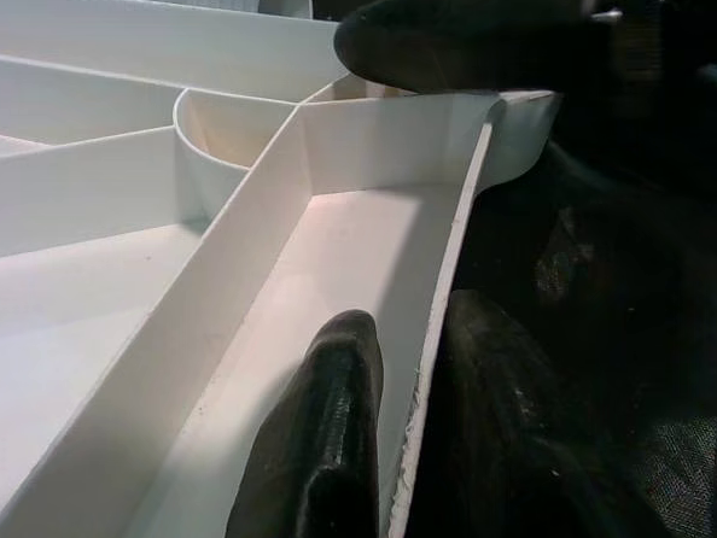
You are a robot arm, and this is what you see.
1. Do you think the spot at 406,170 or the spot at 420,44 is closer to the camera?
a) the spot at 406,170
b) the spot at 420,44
b)
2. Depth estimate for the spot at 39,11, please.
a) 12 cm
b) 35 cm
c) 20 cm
c)
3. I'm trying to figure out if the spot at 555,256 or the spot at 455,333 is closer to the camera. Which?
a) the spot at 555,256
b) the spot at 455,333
b)
